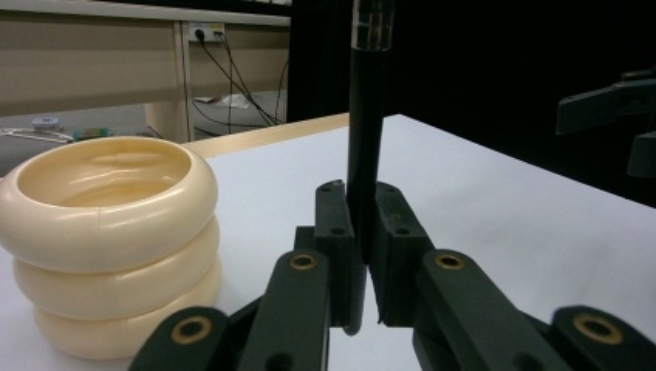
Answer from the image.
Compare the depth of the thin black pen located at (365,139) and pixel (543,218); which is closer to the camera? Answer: The thin black pen located at (365,139).
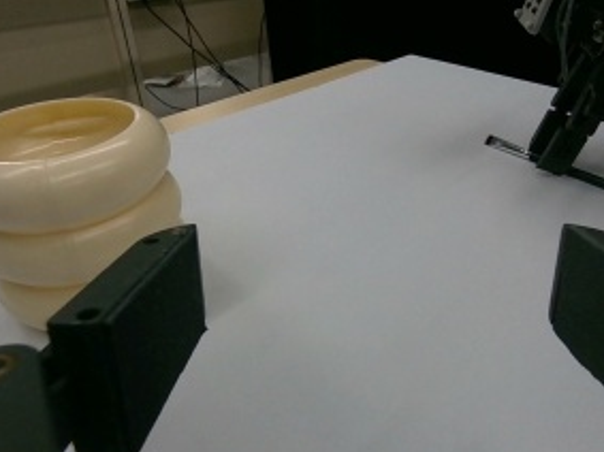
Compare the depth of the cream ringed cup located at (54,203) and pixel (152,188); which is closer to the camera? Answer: The cream ringed cup located at (54,203).
